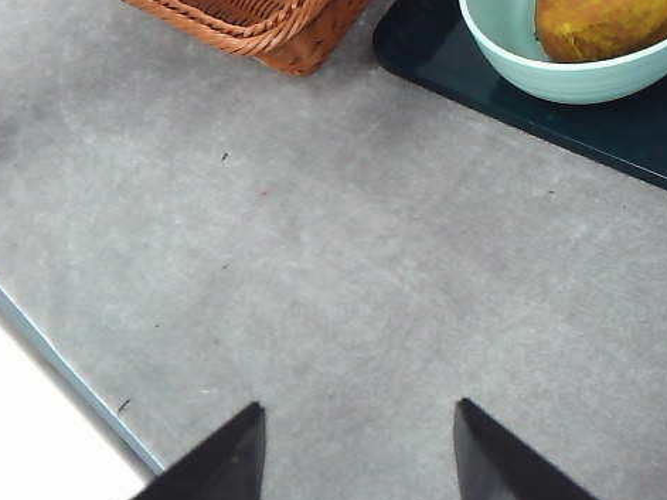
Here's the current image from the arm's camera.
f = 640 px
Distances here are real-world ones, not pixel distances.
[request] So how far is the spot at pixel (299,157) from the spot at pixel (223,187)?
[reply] 0.051 m
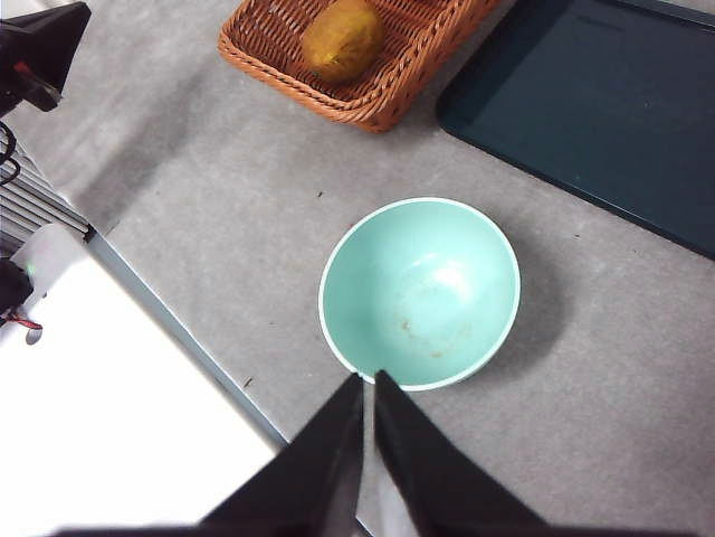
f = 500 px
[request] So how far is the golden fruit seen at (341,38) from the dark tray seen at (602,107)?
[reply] 0.204 m
